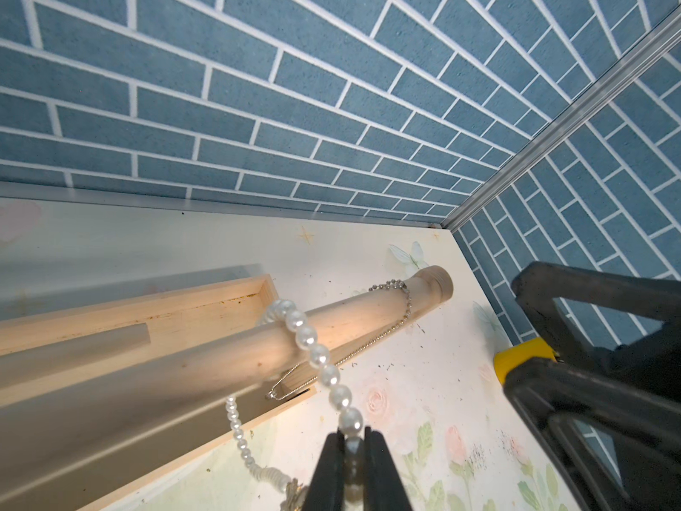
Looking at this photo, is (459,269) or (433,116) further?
(459,269)

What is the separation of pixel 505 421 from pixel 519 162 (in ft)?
1.660

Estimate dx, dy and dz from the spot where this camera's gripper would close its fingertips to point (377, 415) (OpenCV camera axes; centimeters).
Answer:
(4.7, 15.1, 28.8)

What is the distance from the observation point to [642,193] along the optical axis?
0.488m

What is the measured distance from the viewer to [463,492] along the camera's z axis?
0.382m

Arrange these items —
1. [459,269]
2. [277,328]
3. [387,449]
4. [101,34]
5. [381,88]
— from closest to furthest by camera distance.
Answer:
[387,449] < [277,328] < [101,34] < [381,88] < [459,269]

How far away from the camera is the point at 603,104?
0.531 meters

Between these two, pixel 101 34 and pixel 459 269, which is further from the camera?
pixel 459 269

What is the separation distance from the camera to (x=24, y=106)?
0.267 meters

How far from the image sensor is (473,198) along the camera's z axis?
0.722 meters

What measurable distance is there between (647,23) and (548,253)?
0.371 m

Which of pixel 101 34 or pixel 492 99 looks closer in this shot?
pixel 101 34

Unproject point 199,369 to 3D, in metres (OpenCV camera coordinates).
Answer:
(-0.045, 0.035, 0.092)

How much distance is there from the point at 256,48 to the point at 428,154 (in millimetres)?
340

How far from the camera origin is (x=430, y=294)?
0.537 feet

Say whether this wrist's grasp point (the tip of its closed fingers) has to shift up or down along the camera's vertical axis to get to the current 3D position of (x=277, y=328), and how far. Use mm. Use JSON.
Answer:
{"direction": "up", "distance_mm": 29}

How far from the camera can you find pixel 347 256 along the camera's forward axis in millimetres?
511

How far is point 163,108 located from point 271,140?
4.82 inches

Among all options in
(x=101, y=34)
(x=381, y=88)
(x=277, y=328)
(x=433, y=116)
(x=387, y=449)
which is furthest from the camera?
(x=433, y=116)

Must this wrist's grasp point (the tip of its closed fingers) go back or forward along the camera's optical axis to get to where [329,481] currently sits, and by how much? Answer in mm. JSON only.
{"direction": "back", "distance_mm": 25}

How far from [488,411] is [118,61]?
2.166 feet

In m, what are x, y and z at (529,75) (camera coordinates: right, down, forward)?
(0.299, -0.264, 0.454)

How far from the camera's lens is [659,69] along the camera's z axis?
0.477 meters

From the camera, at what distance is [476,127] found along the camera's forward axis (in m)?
0.515

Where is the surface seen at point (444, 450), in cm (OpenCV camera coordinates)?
(15.6, 27.3, 40.3)

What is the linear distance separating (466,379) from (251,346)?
1.686 ft

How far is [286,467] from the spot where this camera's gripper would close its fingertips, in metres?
0.265
